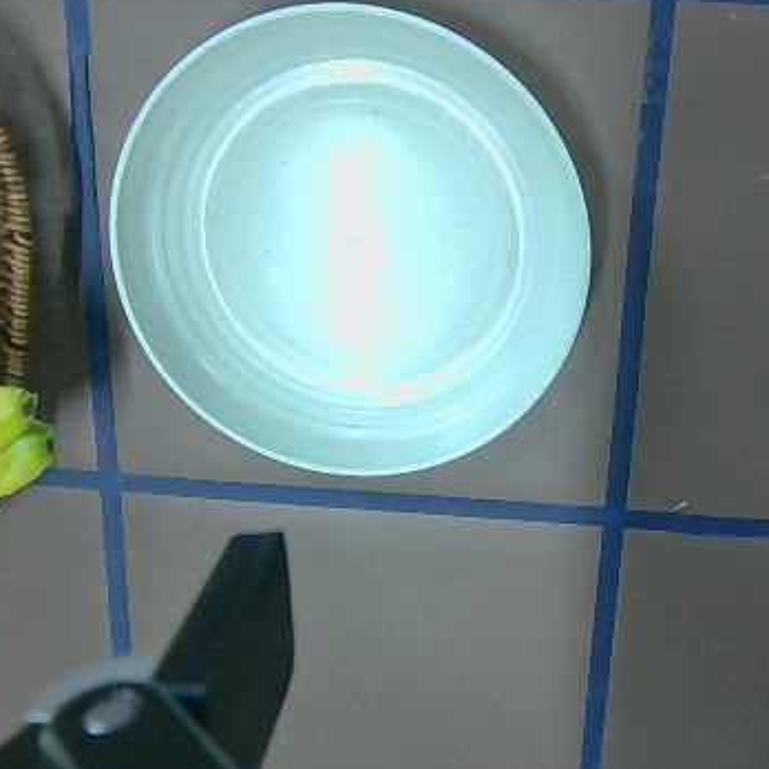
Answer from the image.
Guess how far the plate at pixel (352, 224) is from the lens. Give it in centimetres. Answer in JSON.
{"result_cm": 43.4}
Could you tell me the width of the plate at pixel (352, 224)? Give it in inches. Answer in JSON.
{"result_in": 7.6}
